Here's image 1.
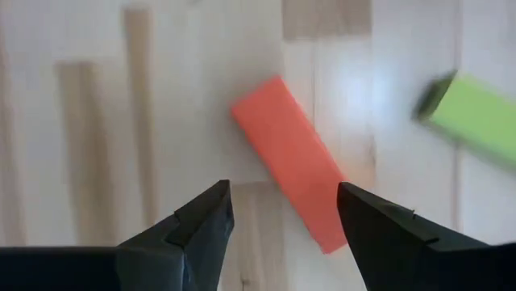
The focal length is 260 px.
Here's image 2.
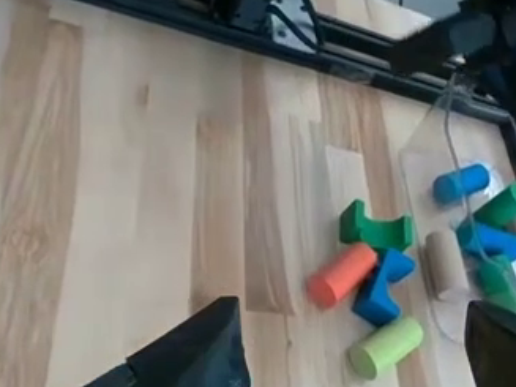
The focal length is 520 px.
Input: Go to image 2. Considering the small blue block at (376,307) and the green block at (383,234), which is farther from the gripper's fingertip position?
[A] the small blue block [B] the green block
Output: [B] the green block
